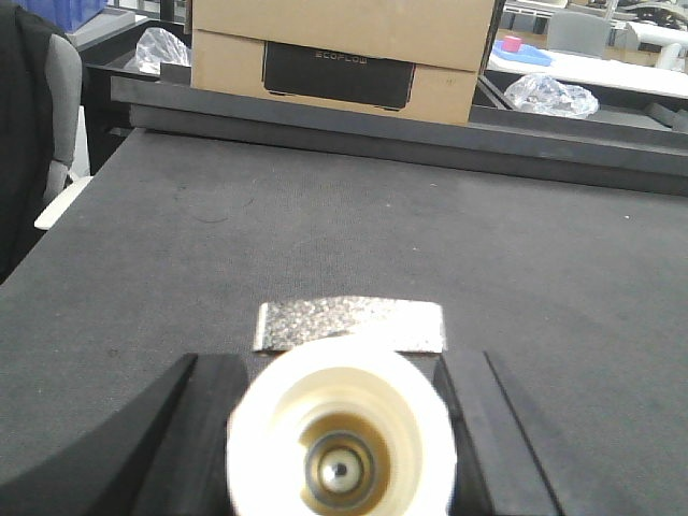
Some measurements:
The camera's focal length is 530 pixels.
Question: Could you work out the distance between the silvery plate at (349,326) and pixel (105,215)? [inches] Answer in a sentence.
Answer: They're about 24 inches apart.

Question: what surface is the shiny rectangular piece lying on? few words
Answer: a dark grey tabletop

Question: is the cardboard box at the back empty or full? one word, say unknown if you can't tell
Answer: unknown

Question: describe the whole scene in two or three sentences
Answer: A speckled silver rectangular piece lies on a dark grey table, just beyond a round white part with a gold-coloured centre. A cardboard box with a black label stands at the back edge, with clear plastic bags on either side. Black fabric and a grey chair back are at the left, and a white table with a blue tray is in the background at the right.

